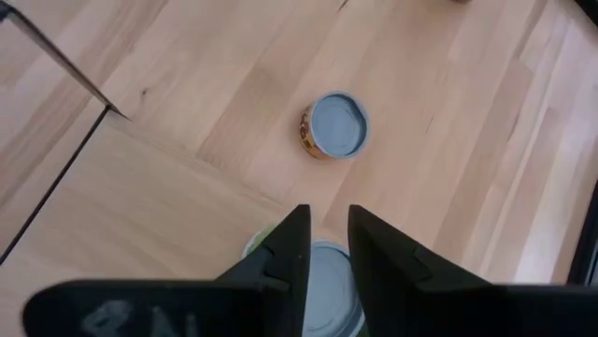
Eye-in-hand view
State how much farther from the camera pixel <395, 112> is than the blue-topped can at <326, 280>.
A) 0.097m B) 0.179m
B
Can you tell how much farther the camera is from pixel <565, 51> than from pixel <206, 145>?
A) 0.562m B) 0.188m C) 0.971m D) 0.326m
B
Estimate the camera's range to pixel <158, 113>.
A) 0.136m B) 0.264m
B
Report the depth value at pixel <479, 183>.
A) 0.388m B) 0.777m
A
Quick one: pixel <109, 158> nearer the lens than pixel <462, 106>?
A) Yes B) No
A
